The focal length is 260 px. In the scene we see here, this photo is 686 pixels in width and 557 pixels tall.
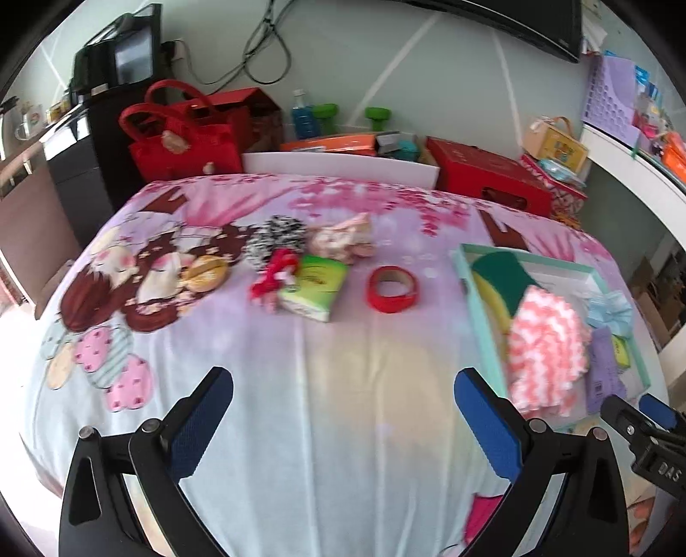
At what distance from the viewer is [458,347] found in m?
0.23

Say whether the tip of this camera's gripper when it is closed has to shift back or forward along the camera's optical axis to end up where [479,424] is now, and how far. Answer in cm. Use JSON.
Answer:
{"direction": "back", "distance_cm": 5.2}

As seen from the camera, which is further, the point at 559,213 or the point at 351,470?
the point at 559,213

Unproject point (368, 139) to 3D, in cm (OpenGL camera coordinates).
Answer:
(5.2, 30.0, -44.6)

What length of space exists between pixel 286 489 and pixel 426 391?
134 mm

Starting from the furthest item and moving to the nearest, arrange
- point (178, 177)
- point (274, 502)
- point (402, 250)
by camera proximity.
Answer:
point (178, 177)
point (402, 250)
point (274, 502)

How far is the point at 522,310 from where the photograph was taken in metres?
0.19

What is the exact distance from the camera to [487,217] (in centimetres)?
41.1

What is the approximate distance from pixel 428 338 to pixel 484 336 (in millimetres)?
55

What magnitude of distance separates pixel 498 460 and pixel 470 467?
0.13 m

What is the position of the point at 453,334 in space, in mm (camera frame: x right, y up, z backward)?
(109, -39, -240)

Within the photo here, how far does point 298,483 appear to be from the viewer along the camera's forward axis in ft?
0.48

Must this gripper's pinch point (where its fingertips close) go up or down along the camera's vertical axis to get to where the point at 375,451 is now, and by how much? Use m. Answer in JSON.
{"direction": "down", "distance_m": 0.079}

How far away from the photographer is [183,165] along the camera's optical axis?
0.47 metres

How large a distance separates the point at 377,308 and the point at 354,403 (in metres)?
0.10

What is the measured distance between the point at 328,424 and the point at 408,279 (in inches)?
6.62

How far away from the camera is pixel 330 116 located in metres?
0.60

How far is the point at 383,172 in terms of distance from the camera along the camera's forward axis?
1.569 feet

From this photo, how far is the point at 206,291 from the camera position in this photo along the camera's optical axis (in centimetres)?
25.8

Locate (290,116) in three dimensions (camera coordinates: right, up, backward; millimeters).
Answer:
(-154, 538, -655)

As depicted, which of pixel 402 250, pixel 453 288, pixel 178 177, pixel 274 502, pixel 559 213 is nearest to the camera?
pixel 274 502

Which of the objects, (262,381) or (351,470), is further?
(262,381)

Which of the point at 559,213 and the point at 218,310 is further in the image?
the point at 559,213

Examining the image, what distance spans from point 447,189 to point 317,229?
1.259 feet

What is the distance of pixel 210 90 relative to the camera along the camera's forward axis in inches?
22.19

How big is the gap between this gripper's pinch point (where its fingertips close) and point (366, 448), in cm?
8.7

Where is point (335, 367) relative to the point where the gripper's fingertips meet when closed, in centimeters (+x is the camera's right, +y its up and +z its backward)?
(-0.5, -2.6, -8.1)
